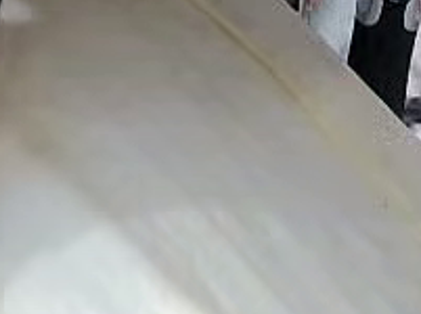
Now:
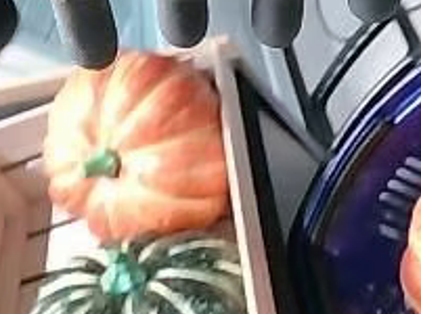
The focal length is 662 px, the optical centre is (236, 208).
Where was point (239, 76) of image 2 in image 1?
hidden
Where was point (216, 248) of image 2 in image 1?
out of view
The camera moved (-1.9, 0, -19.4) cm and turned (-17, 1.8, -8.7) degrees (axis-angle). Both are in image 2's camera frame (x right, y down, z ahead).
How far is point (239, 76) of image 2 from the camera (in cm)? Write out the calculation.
Same point in image 1: hidden, so can't triangulate
Depth ≈ 74.3 cm
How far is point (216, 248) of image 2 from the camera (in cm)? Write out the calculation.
Same point in image 1: out of view, so can't triangulate
Depth ≈ 61.6 cm
